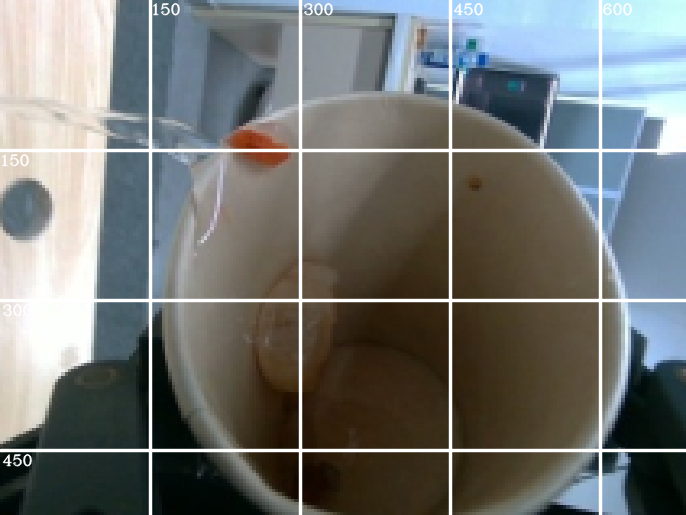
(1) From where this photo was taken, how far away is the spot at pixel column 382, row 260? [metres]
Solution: 0.14 m
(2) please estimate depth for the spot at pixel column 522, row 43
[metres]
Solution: 1.39 m
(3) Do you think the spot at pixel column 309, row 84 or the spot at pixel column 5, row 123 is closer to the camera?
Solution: The spot at pixel column 5, row 123
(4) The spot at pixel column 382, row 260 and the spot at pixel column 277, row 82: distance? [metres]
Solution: 1.45 m
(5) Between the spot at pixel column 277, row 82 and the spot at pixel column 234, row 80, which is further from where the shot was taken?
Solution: The spot at pixel column 234, row 80
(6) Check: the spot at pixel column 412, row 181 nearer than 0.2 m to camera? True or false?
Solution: True
